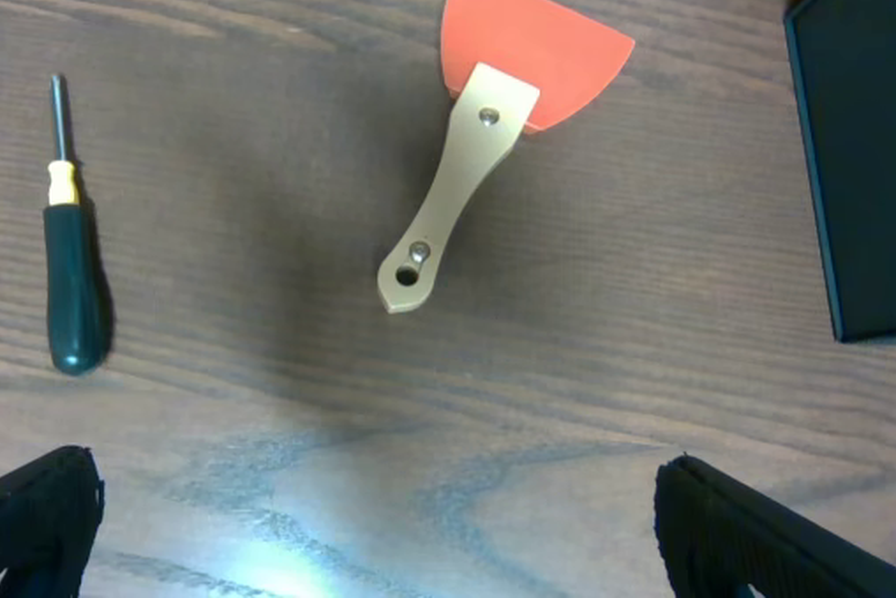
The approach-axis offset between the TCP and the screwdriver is 5.7 inches.
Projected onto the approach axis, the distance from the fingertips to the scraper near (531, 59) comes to 9.3 inches.
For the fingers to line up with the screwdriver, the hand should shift 5.1 inches left.
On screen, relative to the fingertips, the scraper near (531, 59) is higher.
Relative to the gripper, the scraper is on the right.
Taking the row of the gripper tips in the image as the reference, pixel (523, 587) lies below it.
